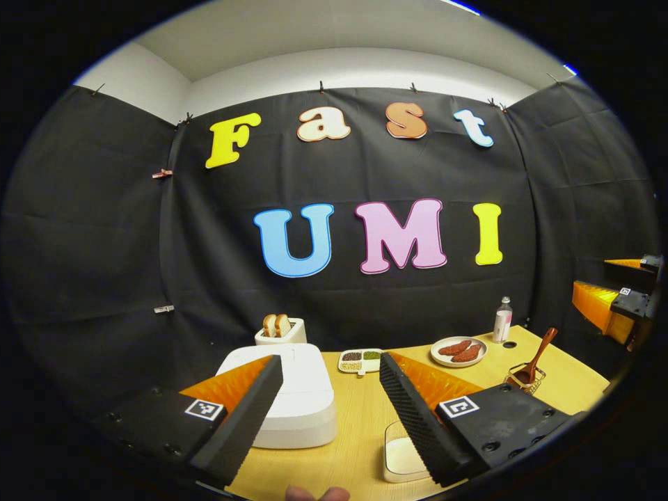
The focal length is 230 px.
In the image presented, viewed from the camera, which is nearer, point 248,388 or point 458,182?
point 248,388

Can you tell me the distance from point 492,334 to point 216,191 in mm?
1388

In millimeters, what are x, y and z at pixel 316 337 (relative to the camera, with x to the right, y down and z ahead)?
(-71, 407, 855)

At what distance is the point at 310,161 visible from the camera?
87.9 cm

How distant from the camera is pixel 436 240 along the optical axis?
0.813m

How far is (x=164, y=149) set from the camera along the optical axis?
0.808m

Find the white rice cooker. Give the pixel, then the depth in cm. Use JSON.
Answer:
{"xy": [296, 400], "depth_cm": 28.1}

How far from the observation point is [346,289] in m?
0.863

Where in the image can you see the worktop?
(358, 424)

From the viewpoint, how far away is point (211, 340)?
2.771 ft

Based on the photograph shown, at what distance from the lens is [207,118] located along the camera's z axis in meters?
0.905

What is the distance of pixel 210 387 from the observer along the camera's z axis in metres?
0.072

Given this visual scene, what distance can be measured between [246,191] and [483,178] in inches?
41.39

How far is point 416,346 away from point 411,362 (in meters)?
0.791

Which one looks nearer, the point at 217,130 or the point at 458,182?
the point at 458,182

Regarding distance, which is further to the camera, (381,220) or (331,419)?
(381,220)

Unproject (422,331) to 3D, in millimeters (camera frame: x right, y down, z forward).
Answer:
(366, 372, 802)

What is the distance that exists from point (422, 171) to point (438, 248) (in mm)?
365

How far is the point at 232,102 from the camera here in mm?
944
